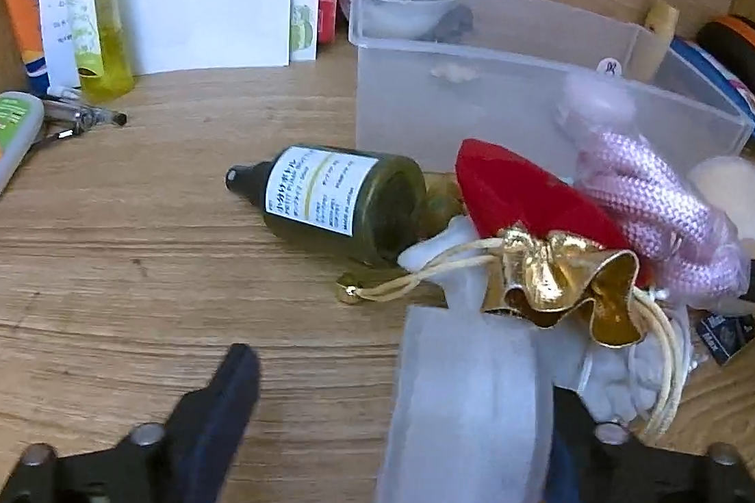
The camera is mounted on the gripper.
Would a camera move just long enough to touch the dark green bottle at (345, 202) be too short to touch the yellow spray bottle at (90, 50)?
yes

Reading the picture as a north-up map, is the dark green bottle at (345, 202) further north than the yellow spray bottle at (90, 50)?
no

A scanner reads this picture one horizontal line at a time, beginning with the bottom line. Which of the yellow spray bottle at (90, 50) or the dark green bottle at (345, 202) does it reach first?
the dark green bottle

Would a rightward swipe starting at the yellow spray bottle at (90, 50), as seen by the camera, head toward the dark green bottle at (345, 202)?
yes

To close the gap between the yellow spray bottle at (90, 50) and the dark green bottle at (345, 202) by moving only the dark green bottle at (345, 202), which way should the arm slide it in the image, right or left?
left

